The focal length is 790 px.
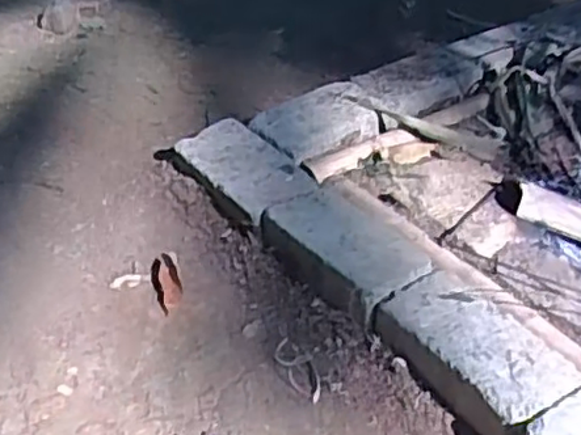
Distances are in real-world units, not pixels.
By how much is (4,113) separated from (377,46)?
72.2 centimetres

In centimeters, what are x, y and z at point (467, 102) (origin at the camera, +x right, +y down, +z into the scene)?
(28.5, -18.5, 128.3)

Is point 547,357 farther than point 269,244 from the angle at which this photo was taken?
No

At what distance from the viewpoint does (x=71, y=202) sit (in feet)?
3.650

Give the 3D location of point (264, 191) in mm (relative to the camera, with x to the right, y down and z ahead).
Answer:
(-35, -34, 1048)

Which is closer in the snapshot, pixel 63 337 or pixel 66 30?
pixel 63 337

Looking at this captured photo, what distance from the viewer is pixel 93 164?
1184 millimetres

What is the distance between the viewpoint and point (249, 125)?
117.1 centimetres

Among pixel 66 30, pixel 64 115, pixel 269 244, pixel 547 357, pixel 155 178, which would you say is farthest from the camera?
pixel 66 30

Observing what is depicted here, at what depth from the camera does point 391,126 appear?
1230mm

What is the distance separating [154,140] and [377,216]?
1.323 feet

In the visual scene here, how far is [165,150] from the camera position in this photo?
119.2 centimetres

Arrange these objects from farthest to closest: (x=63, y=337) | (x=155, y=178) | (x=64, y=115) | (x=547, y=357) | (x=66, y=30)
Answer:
1. (x=66, y=30)
2. (x=64, y=115)
3. (x=155, y=178)
4. (x=63, y=337)
5. (x=547, y=357)

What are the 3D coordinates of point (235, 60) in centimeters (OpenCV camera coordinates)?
(-10.5, -29.9, 151.6)

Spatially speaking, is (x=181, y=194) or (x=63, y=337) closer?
(x=63, y=337)

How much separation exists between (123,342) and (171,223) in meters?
0.204

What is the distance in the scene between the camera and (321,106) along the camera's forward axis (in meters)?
1.199

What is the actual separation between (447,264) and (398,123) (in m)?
0.349

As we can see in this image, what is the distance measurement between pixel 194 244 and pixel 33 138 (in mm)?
389

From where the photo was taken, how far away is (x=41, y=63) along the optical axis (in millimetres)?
1474

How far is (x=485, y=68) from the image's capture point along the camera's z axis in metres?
1.332

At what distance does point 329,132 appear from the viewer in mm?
1168

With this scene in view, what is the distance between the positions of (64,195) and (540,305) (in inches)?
25.84
